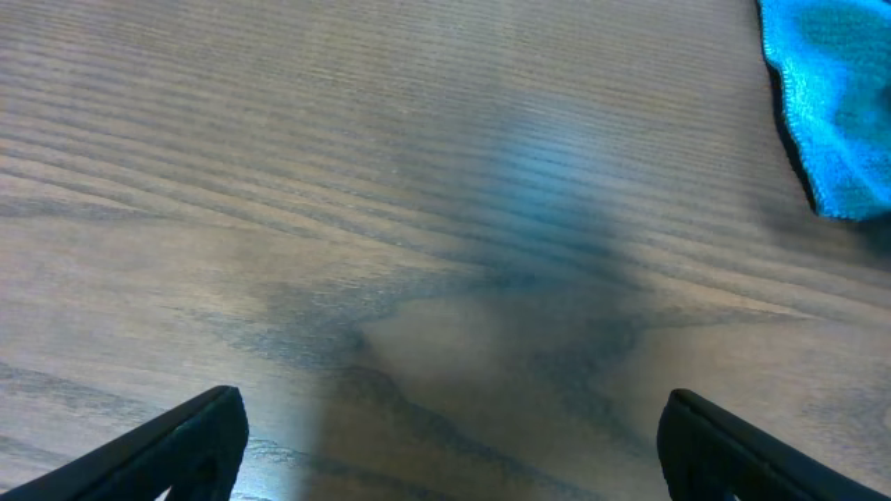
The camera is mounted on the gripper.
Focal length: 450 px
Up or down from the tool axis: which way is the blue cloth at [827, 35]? Up
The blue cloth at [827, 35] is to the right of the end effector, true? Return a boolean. True
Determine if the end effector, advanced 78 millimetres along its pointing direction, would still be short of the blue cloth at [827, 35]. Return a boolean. True
